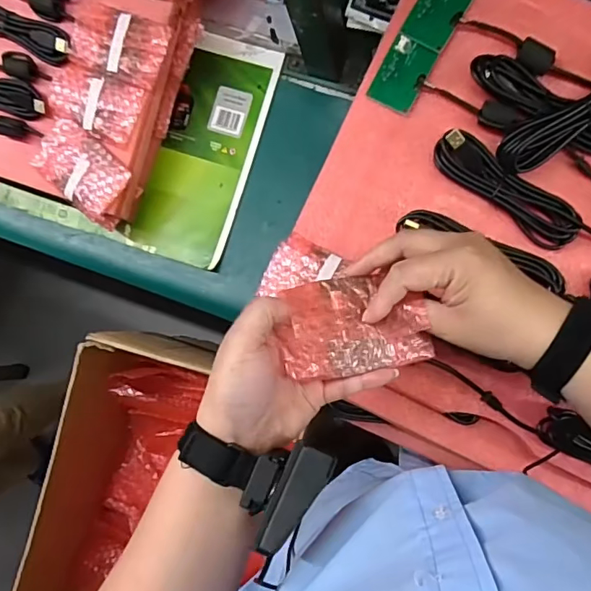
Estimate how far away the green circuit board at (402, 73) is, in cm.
46.5
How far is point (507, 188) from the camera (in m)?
0.433
